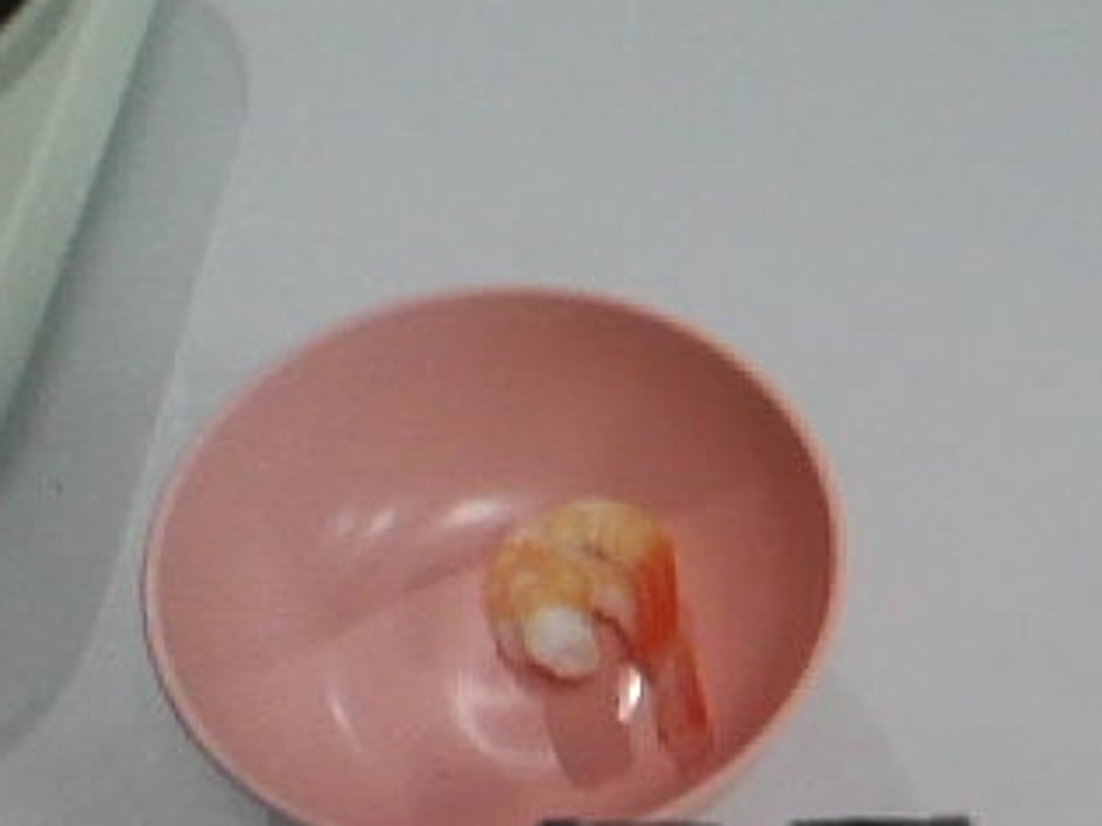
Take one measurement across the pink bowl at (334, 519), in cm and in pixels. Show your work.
Physical span ≈ 13.2 cm
Opposite edges: (159, 665), (826, 480)
Span in the image = √((826 − 159)² + (665 − 480)²) = 692 px
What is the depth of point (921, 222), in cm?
46.7
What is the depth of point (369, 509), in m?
0.377
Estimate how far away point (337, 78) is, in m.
0.488
